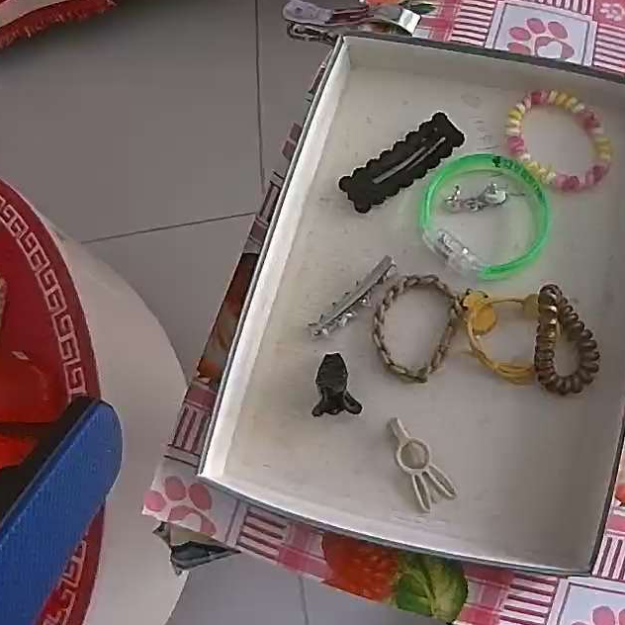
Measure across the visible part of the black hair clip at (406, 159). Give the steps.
Physical span ≈ 8.1 cm
Opposite edges: (349, 199), (456, 126)
Span in pixels = √((456 - 349)² + (199 - 126)²) = 130 px
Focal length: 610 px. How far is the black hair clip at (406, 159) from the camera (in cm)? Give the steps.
Distance = focal length · physical span / span in pixels = 610 · 8.1 / 130 = 38.0 cm
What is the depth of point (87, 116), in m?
1.105
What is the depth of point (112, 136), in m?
1.079
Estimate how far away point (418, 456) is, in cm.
31.6
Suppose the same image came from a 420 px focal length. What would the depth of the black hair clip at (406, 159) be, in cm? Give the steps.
Distance = focal length · physical span / span in pixels = 420 · 8.1 / 130 = 26.2 cm
